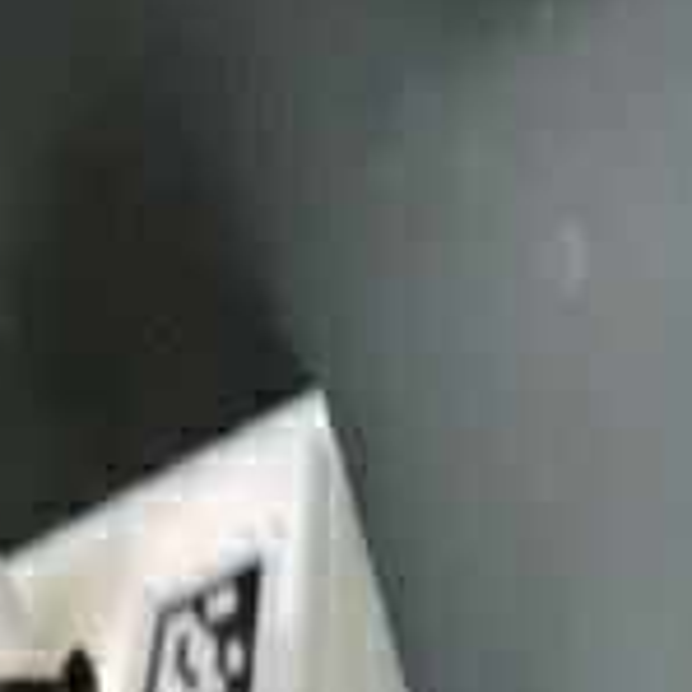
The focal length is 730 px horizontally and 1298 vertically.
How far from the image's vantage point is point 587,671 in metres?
0.160

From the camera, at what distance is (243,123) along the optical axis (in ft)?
0.400

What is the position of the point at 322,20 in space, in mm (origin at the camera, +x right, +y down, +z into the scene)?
(-4, -29, 116)

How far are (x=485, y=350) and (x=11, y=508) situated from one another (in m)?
0.095

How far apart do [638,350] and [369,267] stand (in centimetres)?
5.1

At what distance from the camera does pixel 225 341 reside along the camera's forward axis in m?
0.135

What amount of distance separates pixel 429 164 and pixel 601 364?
1.58 inches

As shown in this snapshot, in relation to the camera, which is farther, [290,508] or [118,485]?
[118,485]

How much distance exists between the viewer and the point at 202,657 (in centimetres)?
11.9

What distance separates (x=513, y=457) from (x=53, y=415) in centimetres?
8.8

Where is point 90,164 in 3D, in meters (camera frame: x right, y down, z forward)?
(-0.043, -0.017, 0.125)

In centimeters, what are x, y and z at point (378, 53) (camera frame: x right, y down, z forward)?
(0.5, -2.6, 11.7)

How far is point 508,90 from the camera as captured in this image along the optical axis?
0.389 feet

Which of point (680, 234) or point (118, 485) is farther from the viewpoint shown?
point (118, 485)

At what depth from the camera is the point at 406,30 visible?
11.6cm

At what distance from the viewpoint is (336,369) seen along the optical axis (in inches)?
5.38

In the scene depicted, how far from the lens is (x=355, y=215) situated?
4.99 inches

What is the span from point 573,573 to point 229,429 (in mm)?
72

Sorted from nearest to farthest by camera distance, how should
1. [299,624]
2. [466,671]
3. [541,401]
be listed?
1. [299,624]
2. [541,401]
3. [466,671]

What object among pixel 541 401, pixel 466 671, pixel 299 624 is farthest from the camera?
pixel 466 671

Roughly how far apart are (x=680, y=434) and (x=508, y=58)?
0.057 metres

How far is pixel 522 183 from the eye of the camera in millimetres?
124
